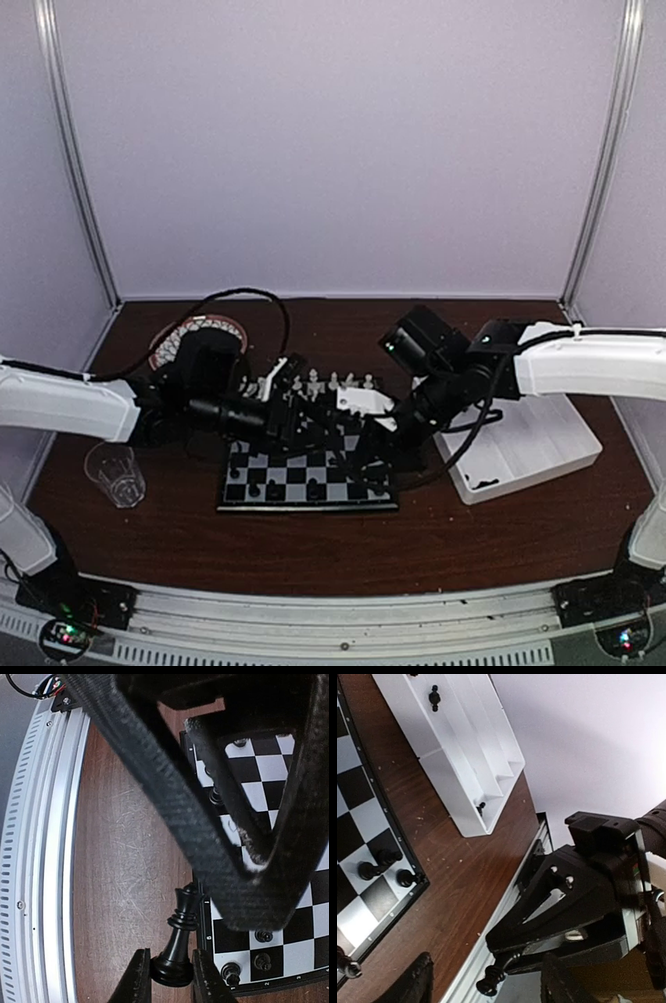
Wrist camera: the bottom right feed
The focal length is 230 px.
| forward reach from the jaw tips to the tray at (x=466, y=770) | 309 millimetres |
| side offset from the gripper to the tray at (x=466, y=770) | left: 35 millimetres |
